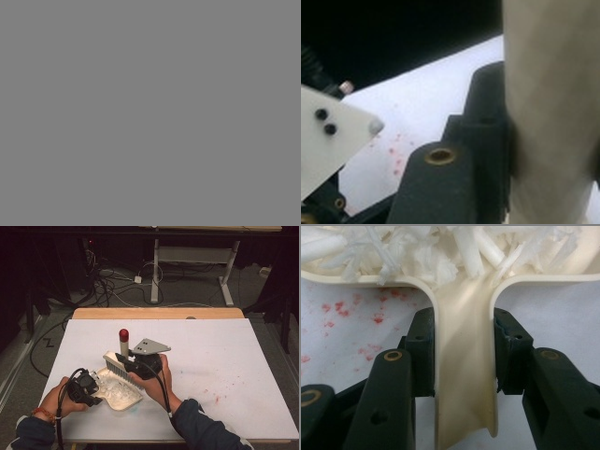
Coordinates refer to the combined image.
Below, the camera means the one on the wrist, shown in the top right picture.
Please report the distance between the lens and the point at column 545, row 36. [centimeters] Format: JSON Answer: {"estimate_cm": 6.3}
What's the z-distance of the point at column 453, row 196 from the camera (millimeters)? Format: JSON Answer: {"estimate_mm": 63}
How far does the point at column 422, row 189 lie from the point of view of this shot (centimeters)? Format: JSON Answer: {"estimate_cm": 6.6}
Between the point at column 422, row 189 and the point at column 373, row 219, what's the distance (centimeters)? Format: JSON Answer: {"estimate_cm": 1.3}
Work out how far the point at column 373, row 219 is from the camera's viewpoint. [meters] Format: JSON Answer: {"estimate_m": 0.073}
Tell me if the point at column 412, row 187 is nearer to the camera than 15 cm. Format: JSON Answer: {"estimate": true}
